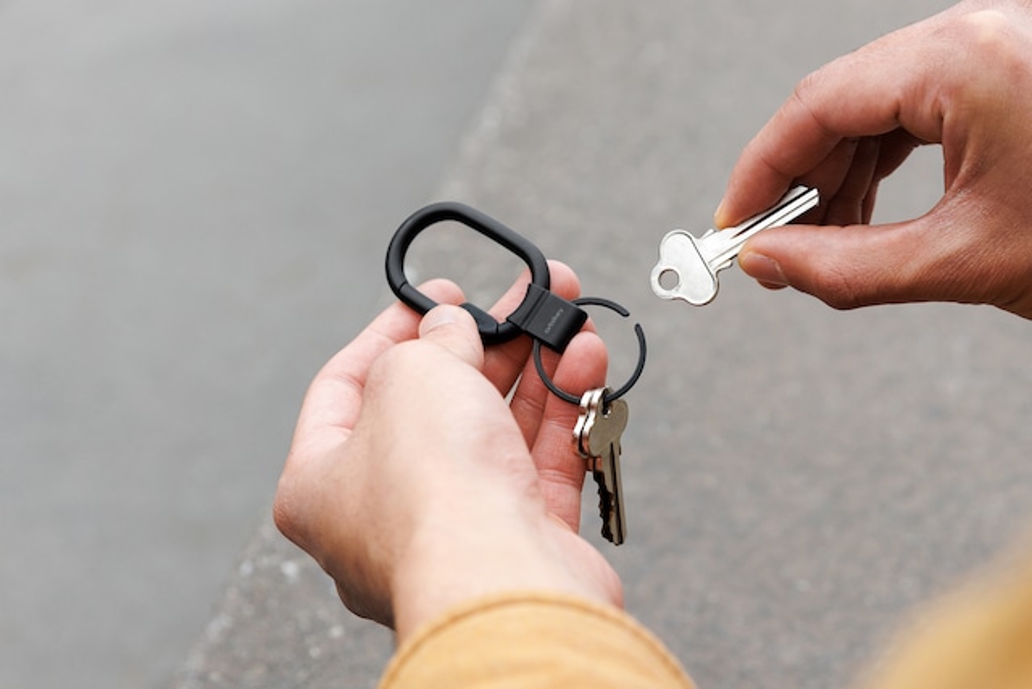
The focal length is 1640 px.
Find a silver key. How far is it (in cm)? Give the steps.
Pixel: (718, 250)
Opposite edges: (652, 289), (816, 191)
Span in the image = sqrt((816 - 652)^2 + (289 - 191)^2) = 191 px
True span ≈ 5.5 cm
Distance = focal length * true span / span in the image = 1640 * 5.5 / 191 = 47.2 cm
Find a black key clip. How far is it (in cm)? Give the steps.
Pixel: (529, 312)
Opposite edges: (400, 228), (639, 376)
Span in the image = sqrt((639 - 400)^2 + (376 - 228)^2) = 281 px
True span ≈ 8.1 cm
Distance = focal length * true span / span in the image = 1640 * 8.1 / 281 = 47.3 cm
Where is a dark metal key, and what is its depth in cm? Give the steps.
Pixel: (603, 457)
Opposite edges: (595, 389), (615, 544)
Span in the image = sqrt((615 - 595)^2 + (544 - 389)^2) = 156 px
True span ≈ 4.3 cm
Distance = focal length * true span / span in the image = 1640 * 4.3 / 156 = 45.2 cm
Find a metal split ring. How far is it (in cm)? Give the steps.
Pixel: (610, 394)
Opposite edges: (549, 389), (639, 323)
Span in the image = sqrt((639 - 549)^2 + (389 - 323)^2) = 112 px
True span ≈ 3.1 cm
Distance = focal length * true span / span in the image = 1640 * 3.1 / 112 = 45.4 cm
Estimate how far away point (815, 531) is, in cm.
61.7
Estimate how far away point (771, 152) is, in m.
0.455
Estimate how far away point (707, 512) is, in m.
0.626
